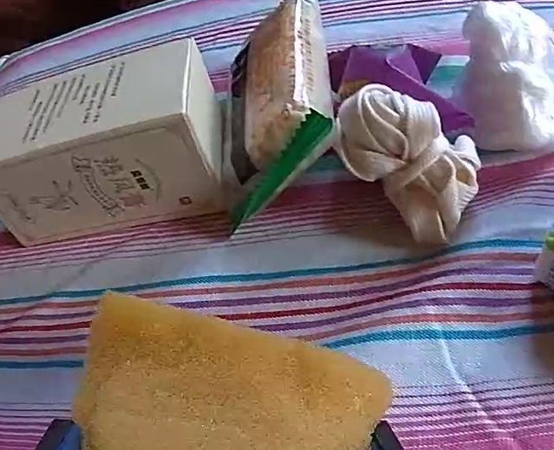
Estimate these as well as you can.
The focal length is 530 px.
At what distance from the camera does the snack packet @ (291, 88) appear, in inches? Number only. 7.0
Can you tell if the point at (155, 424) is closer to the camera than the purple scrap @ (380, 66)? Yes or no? Yes
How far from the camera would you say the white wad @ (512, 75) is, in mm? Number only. 177
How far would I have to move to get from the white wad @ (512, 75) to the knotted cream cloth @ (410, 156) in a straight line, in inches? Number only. 2.3
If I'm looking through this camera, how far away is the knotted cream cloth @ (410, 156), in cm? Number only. 16.4
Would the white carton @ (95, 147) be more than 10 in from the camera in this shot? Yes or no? No
